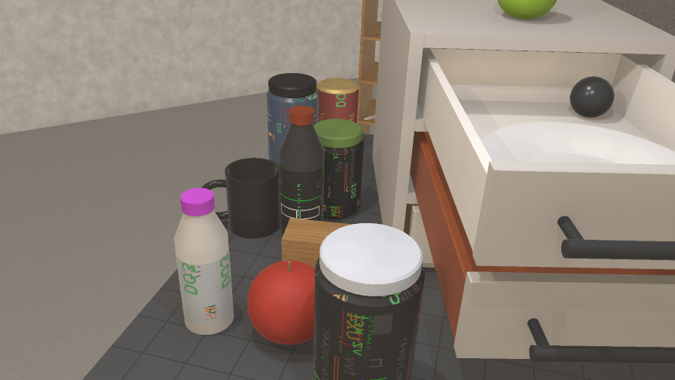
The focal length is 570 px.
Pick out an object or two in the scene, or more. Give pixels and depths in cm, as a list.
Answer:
- mug (251, 198): 70.2 cm
- jar (367, 304): 42.5 cm
- bottle (203, 265): 53.7 cm

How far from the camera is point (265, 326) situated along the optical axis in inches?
21.12

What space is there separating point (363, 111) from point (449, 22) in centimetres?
224.9

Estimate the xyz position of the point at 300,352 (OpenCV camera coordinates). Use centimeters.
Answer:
(-3.7, 15.9, 56.3)

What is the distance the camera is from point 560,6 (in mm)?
689

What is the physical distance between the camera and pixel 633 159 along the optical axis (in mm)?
501

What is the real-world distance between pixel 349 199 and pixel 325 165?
2.38 inches

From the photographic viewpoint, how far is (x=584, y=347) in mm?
379

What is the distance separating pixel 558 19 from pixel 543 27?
47 mm

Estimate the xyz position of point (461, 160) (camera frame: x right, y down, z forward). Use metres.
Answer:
(0.093, -0.022, 0.430)

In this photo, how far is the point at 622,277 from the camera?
0.396 m

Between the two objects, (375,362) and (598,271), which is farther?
(598,271)

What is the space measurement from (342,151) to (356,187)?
62 millimetres

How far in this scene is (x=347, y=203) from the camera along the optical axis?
76.4 centimetres

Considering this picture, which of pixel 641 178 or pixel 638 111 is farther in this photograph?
pixel 638 111

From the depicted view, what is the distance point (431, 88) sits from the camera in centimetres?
55.7

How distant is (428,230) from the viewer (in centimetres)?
55.7
